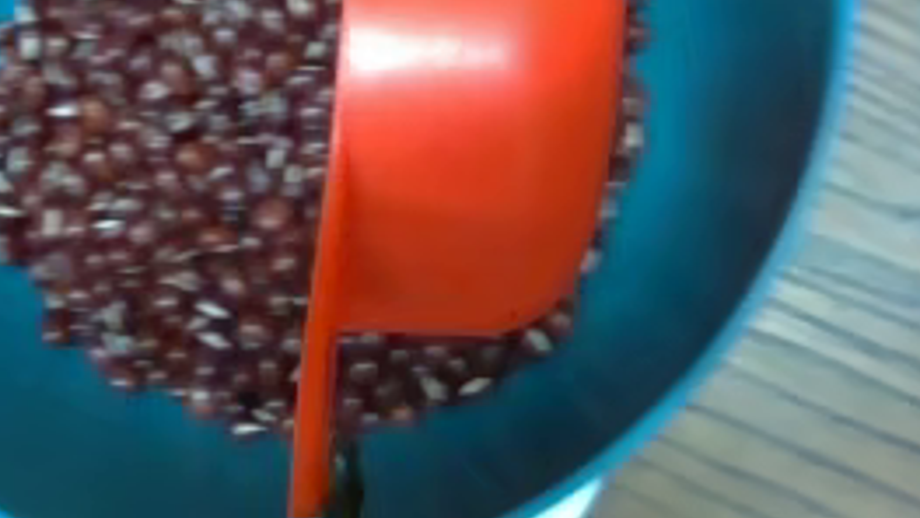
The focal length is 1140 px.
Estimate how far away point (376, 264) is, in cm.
12.1
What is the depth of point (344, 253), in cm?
11.7
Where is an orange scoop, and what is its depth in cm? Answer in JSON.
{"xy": [477, 71], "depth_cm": 11.2}
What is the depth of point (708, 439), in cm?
24.3
